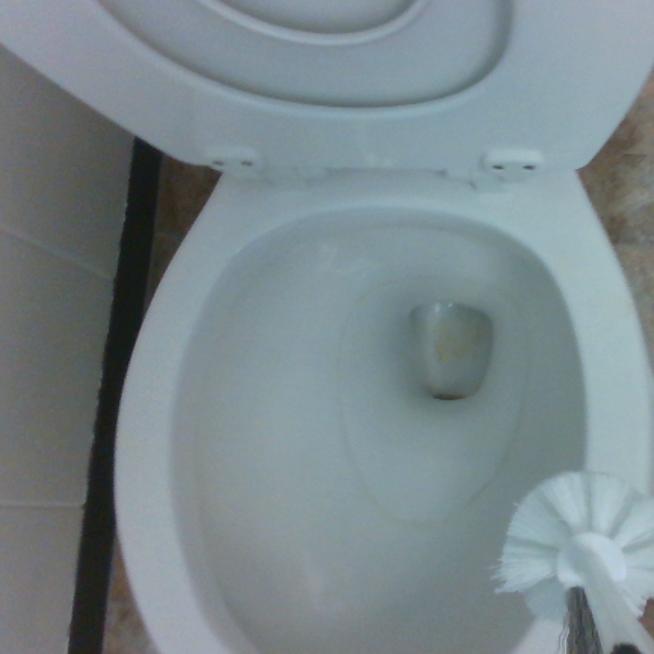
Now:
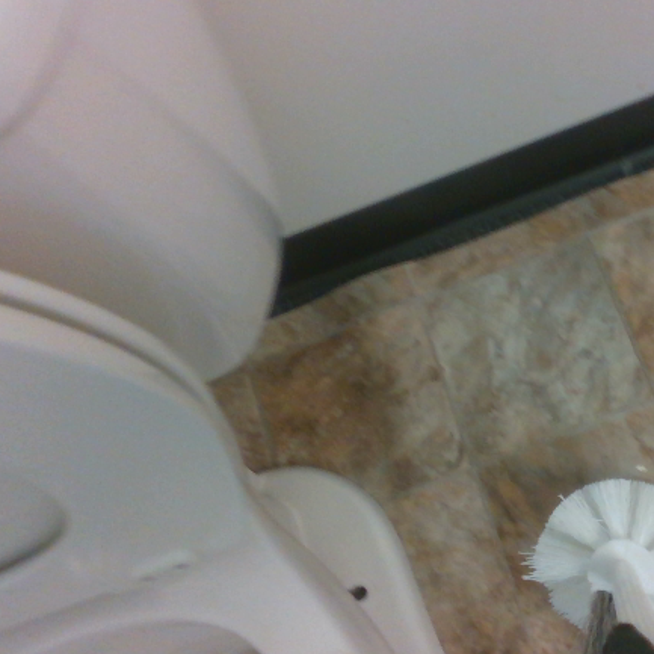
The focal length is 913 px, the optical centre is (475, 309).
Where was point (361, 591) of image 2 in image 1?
hidden
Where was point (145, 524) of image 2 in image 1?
[550, 102]
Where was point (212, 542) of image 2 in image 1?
[566, 155]
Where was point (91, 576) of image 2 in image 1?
[463, 140]
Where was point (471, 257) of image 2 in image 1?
out of view
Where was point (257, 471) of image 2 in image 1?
hidden
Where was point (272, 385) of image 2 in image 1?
hidden
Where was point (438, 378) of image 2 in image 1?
out of view
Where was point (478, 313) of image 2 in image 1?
out of view
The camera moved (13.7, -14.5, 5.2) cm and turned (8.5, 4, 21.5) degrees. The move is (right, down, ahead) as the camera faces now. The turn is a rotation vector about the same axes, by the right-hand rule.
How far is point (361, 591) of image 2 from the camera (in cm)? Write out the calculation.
Same point in image 1: hidden, so can't triangulate
Estimated depth: about 88.1 cm
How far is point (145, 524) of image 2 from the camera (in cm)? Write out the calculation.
Same point in image 1: (550, 102)
Lens distortion: small
Corrected for the turn = (550, 102) rotated by (-8.5, -4, -21.5) degrees = (432, 237)
Shift in x = 432 - 145 = 287 px
Pixels from centre = 432 - 475 = -43 px
Depth = (focal length * move right - pixels from centre * move ahead) / shift = (913 * 13.7 - (-43) * 5.2) / 287 = (12508.1 - (-223.6)) / 287 = 12731.7 / 287 = 44.4 cm
